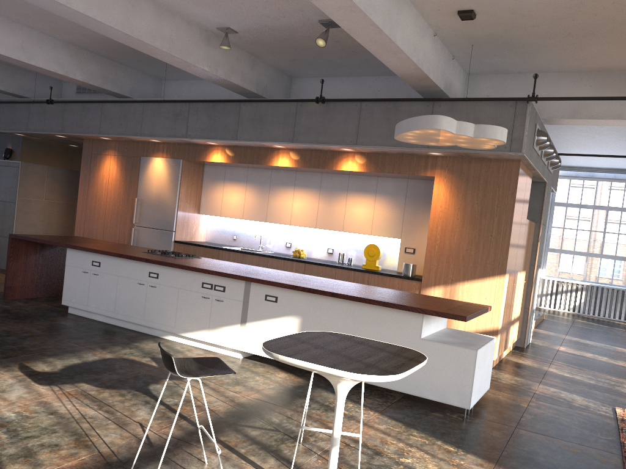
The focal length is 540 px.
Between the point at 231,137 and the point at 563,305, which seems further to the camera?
the point at 563,305

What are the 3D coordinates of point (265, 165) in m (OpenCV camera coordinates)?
(-1.13, -1.28, 8.60)

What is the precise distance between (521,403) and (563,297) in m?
10.1

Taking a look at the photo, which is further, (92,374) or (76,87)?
(76,87)

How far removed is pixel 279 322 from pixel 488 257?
2.86m

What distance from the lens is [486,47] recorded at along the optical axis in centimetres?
653

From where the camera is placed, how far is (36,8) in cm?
702

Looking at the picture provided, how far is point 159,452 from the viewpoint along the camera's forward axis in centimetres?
359

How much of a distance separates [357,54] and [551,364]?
5.17 m

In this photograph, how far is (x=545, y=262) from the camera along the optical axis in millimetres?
15323

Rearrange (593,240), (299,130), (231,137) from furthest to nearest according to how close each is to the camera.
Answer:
(593,240), (231,137), (299,130)

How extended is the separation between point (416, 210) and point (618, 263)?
9190mm

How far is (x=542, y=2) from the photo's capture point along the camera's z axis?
5154mm

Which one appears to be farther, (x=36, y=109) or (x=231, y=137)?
(x=36, y=109)

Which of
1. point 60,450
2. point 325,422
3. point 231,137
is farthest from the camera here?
point 231,137

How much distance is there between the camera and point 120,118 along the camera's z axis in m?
9.28

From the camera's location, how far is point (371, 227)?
27.1 feet

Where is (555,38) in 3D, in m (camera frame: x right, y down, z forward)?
(2.43, -2.30, 6.00)

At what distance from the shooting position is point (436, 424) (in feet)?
15.6

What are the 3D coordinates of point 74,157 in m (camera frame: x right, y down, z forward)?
(-5.68, -1.92, 11.74)

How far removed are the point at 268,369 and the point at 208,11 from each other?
4.22 m

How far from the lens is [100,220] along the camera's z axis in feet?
33.3

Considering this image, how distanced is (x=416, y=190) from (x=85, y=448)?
5670 mm
